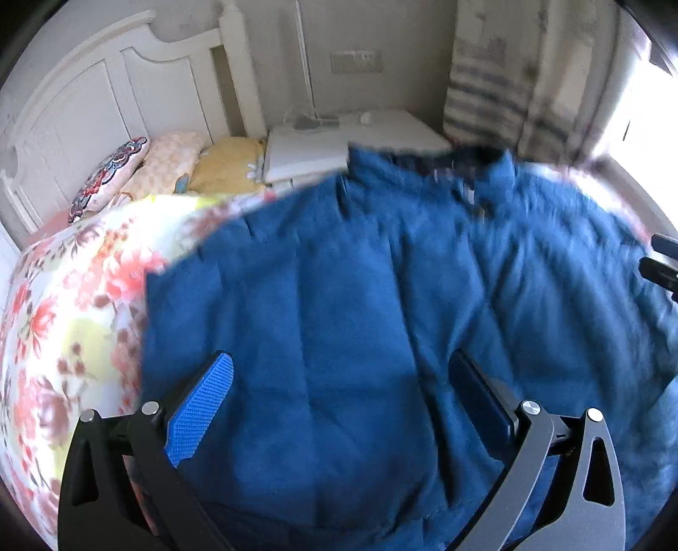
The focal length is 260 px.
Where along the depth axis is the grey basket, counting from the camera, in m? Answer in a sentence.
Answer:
I can't tell, because I don't see any grey basket.
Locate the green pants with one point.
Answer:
I don't see any green pants in this image.
Where in the image do you see a white nightstand, and how far from the camera (in m)?
Answer:
x=339, y=140, 0.661 metres
